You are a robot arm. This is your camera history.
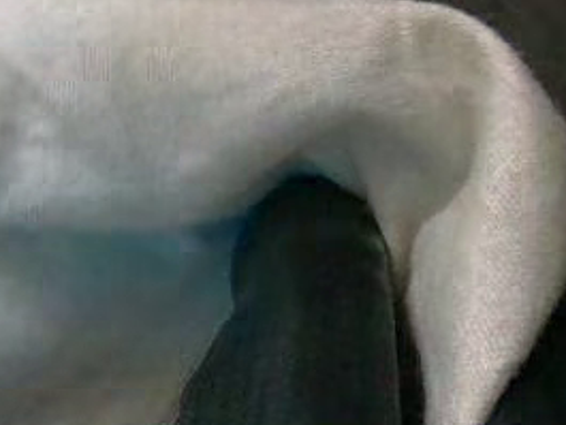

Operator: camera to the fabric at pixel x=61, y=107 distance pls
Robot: 2.9in
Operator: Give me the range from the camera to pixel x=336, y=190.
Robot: 3.0in
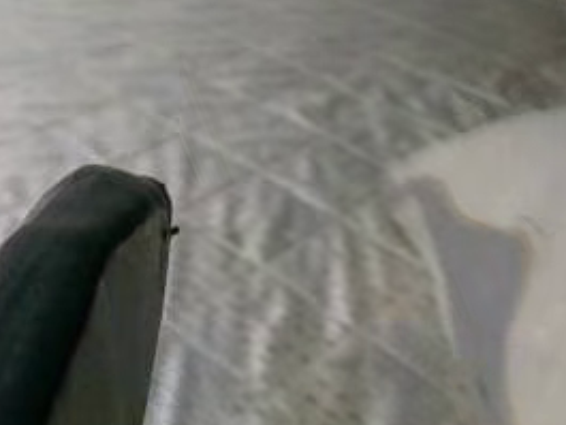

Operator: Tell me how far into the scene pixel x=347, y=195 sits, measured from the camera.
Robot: 30.1in
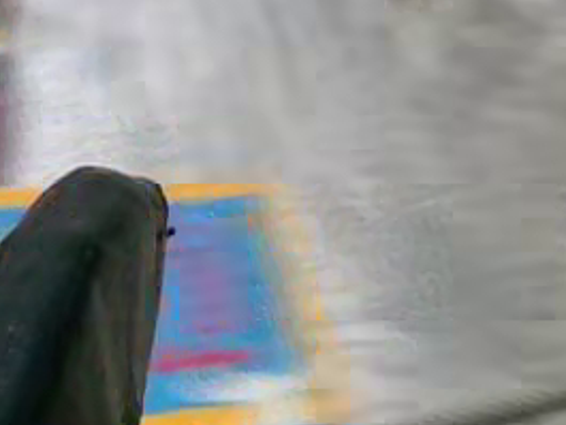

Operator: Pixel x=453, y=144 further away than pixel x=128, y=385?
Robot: yes
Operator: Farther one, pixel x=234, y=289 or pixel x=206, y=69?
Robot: pixel x=206, y=69
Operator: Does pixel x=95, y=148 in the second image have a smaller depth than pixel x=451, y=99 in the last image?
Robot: no
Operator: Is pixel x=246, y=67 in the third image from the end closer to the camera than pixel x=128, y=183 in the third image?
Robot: yes
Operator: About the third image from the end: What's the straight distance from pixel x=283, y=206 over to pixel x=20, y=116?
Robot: 0.9in
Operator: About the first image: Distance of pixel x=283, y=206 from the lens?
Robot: 2.9in
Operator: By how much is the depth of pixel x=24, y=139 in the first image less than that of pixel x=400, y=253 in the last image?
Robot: 13.4in
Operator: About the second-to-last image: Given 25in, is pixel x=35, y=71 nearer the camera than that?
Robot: no
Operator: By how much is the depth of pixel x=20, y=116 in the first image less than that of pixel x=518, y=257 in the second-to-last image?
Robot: 18.2in
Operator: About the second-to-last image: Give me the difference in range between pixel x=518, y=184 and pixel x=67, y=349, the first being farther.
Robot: 20.4in
